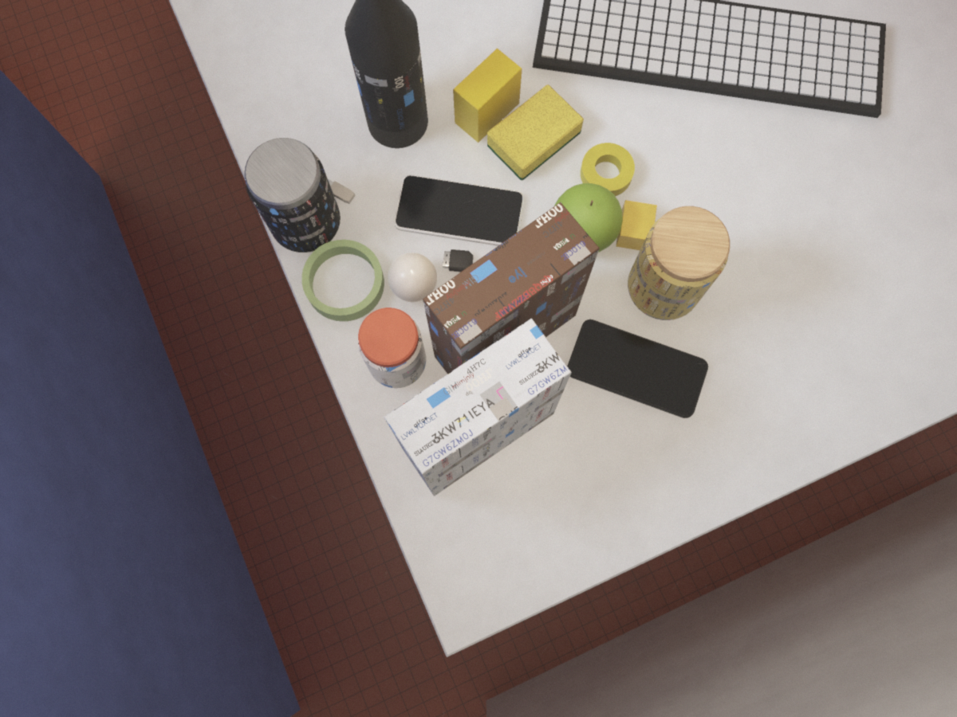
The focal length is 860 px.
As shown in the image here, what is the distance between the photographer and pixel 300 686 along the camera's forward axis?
1522 millimetres

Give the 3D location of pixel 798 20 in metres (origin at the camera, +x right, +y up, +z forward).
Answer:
(0.405, 0.428, 1.091)

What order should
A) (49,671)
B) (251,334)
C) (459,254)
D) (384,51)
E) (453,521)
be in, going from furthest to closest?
(251,334), (459,254), (453,521), (384,51), (49,671)

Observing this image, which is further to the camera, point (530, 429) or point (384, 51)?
point (530, 429)

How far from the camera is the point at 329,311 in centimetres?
98.7

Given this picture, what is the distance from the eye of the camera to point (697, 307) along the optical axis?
1.012m

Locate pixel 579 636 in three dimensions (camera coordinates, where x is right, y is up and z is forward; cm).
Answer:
(18.0, -49.7, 154.2)

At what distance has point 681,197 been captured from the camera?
1.048 metres

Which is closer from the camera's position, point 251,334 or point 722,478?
point 722,478

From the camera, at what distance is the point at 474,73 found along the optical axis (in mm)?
1004

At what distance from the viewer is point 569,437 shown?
97.4 cm

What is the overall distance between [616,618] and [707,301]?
75.7cm

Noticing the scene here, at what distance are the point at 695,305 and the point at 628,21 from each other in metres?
0.382

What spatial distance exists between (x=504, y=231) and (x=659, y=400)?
10.60 inches

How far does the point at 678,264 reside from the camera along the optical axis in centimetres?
87.6

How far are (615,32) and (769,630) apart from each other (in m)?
0.749

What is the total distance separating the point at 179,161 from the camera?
1781mm
